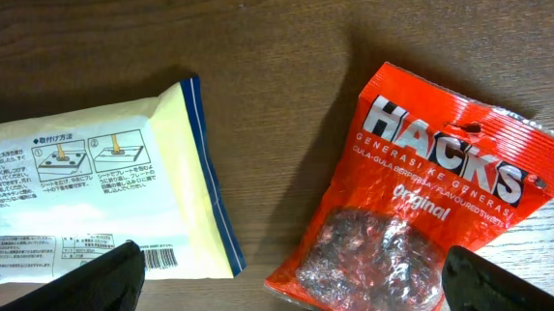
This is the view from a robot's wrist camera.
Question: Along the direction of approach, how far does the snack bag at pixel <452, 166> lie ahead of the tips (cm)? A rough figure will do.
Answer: About 7 cm

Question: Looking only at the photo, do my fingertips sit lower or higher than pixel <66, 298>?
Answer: Higher

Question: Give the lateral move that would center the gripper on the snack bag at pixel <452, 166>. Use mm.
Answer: Right by 80 mm

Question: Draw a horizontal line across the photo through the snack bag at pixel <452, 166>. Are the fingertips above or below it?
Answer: Below

